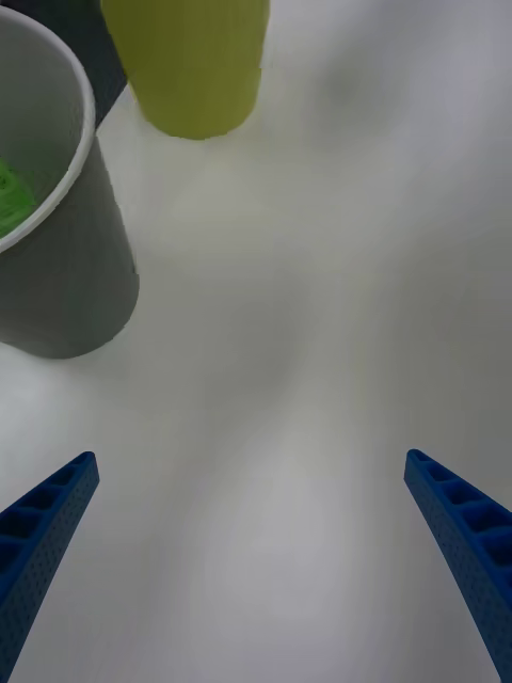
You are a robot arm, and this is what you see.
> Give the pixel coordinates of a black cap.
Not in frame.
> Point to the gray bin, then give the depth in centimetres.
(64, 289), 30.6 centimetres
